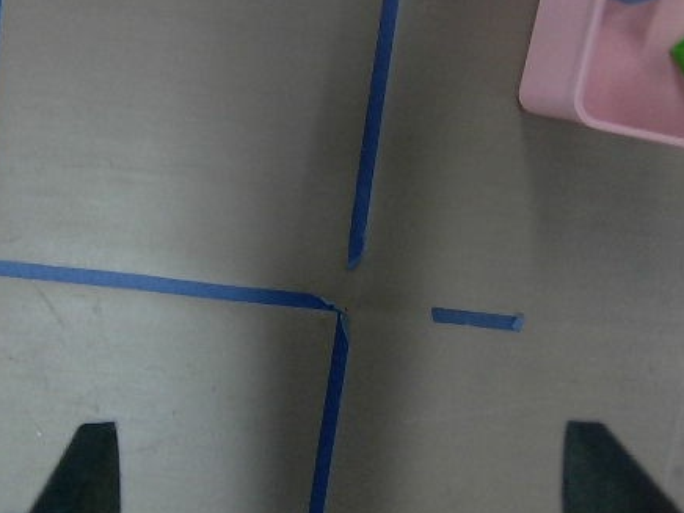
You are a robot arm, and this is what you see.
Prompt: how far left or right do the fingers have to go to be in line with the pink box at (x=633, y=90)
Response: 21 centimeters to the right

Prompt: What distance along the pointing axis separates the jaws from the pink box at (x=633, y=90)?
Response: around 32 centimeters

Prompt: wrist camera: gripper needs up or down to point at the pink box at (x=633, y=90)?
Response: up

